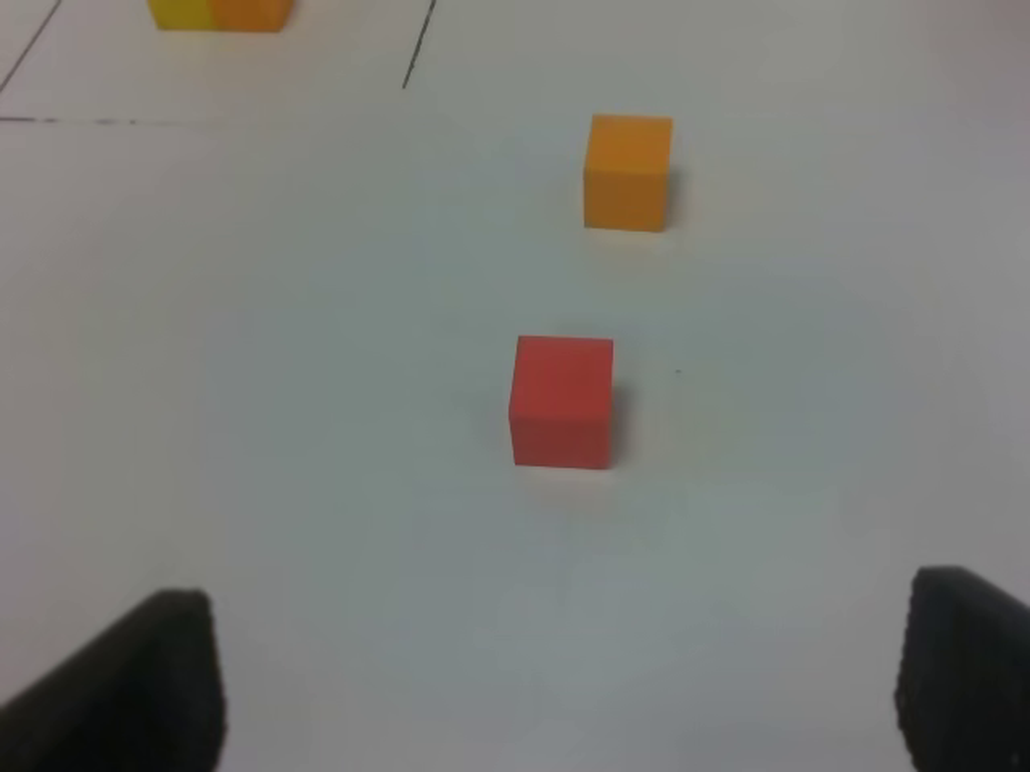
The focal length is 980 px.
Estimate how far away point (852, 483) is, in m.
0.405
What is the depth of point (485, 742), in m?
0.344
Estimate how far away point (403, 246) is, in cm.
49.8
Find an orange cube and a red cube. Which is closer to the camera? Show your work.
Orange cube: at (628, 171), depth ≈ 46.7 cm
Red cube: at (562, 401), depth ≈ 38.7 cm
Comparison: 38.7 < 46.7
Answer: red cube
